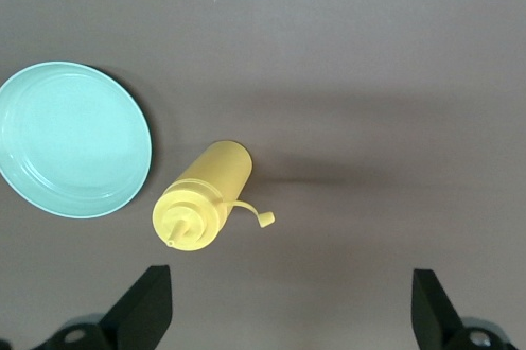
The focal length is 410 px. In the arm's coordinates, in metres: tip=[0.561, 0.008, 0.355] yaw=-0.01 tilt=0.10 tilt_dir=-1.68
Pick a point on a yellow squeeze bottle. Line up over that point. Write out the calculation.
Yellow squeeze bottle: pixel (191, 211)
Going straight down, the gripper lands at: (313, 115)
Offset right in the picture ≈ -0.104 m
Offset up in the picture ≈ -0.052 m
Picture right, in the arm's axes = (cos(yaw), sin(yaw)) = (cos(-0.01), sin(-0.01)) = (1.000, -0.010)
Picture up, in the arm's axes = (-sin(yaw), cos(yaw)) = (0.010, 1.000)
Move = offset right × picture right + offset up × picture up = -0.104 × (1.000, -0.010) + (-0.052) × (0.010, 1.000) = (-0.105, -0.051) m
Goal = tip + move = (0.561, 0.008) + (-0.105, -0.051) = (0.456, -0.043) m
Distance to move = √((-0.105)² + (-0.051)²) = 0.117 m
Lined up to begin with (within 0.02 m)? 0.117 ≥ 0.02, so no
